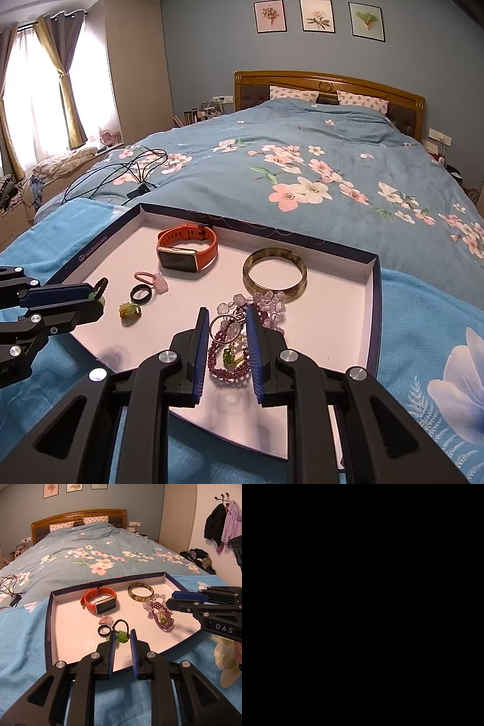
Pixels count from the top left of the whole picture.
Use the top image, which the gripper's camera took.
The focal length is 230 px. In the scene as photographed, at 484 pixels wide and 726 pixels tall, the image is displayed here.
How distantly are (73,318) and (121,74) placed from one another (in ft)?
8.63

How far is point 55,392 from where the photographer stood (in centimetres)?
11.3

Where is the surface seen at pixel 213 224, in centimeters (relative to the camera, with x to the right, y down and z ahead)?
(-3.3, -2.0, 25.7)

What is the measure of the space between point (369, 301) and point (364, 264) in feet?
0.13

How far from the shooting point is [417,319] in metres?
0.16

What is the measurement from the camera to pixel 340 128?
1.25 m

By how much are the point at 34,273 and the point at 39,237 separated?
0.424 feet

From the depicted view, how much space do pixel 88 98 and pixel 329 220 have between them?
2664 millimetres

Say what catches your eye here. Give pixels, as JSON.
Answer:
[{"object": "tangled bead bracelets", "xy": [229, 359]}]

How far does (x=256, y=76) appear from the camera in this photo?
1.79 metres

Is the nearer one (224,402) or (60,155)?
(224,402)

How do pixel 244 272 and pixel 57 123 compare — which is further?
pixel 57 123

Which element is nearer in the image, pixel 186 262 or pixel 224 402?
pixel 224 402

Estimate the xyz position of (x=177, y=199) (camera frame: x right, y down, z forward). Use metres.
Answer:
(-0.140, -0.094, 0.478)

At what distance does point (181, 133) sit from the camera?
113.3 centimetres

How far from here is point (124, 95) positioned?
1811 millimetres

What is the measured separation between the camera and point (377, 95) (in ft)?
4.47

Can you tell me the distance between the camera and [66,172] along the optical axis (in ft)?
5.06
